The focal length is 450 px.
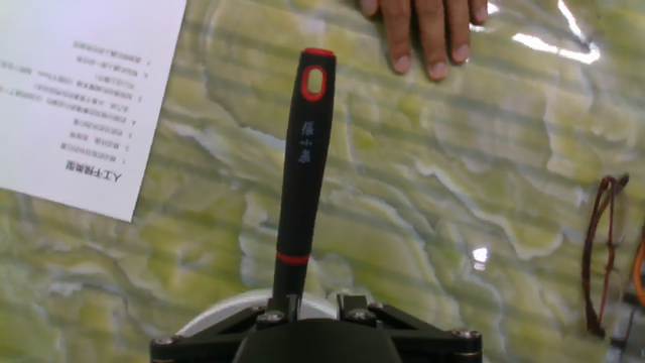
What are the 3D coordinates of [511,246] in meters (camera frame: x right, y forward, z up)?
(0.162, 0.397, -0.060)

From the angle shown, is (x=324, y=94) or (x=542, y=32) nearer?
(x=324, y=94)

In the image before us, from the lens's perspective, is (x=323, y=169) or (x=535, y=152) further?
(x=535, y=152)

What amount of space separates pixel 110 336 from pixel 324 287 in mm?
192

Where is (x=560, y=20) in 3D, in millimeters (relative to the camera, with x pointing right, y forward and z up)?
(204, 397, 136)

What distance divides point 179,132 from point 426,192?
0.223 metres

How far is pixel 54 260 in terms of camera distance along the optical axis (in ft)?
1.320

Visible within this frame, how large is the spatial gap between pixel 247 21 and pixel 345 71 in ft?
0.316

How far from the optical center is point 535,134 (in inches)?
15.66

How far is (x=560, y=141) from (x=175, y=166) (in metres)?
0.337

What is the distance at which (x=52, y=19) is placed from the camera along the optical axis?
403 mm

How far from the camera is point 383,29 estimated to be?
0.400 meters

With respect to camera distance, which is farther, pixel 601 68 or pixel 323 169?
pixel 601 68

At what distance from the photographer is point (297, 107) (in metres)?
0.259

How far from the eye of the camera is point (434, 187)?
0.399 meters

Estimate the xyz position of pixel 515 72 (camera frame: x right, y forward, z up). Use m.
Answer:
(0.165, 0.398, 0.091)

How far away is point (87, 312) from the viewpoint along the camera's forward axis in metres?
0.401

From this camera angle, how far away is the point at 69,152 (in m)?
0.402

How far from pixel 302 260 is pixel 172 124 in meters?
0.191

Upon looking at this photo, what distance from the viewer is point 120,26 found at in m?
0.402

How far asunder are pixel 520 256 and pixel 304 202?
0.225 metres
